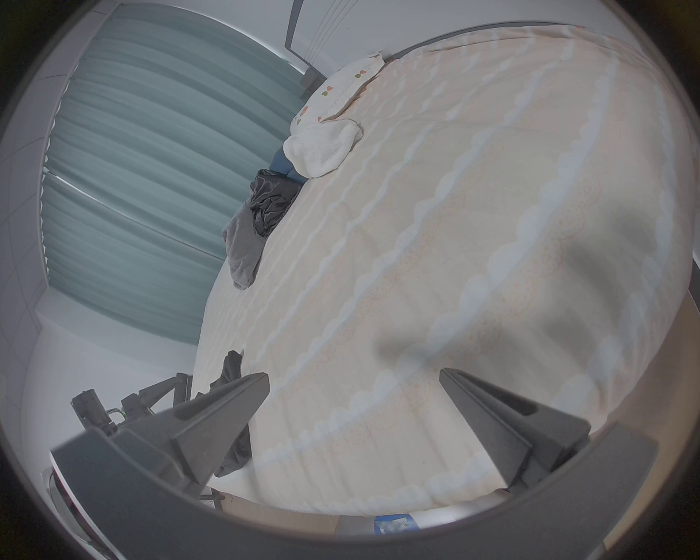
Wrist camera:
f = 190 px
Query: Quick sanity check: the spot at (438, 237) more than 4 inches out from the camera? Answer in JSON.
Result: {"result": true}
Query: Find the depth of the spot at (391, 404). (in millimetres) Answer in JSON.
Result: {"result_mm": 113}
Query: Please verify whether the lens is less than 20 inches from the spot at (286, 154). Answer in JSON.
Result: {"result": true}
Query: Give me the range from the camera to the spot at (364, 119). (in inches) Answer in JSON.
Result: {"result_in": 13.1}
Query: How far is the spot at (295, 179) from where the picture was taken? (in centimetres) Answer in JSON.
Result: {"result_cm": 42.4}
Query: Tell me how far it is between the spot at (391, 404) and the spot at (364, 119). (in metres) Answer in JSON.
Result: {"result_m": 0.484}
